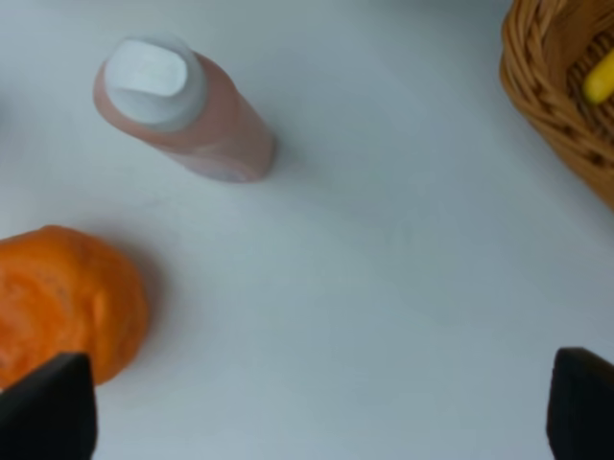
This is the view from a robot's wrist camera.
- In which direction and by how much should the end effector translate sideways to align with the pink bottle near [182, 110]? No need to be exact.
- left: 4 cm
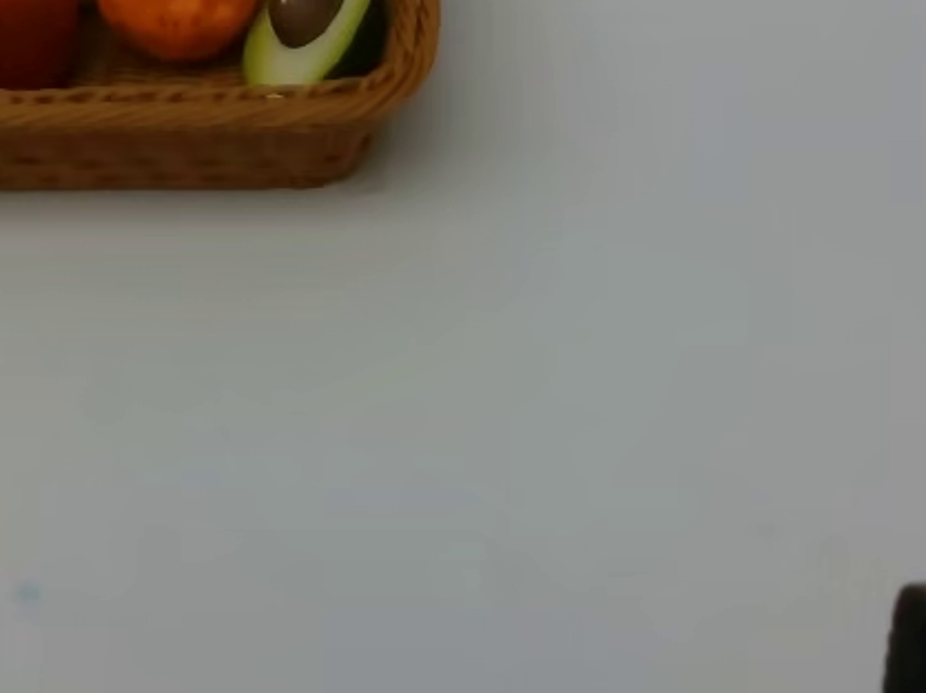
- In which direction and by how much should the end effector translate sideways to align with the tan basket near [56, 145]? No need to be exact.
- left: 11 cm
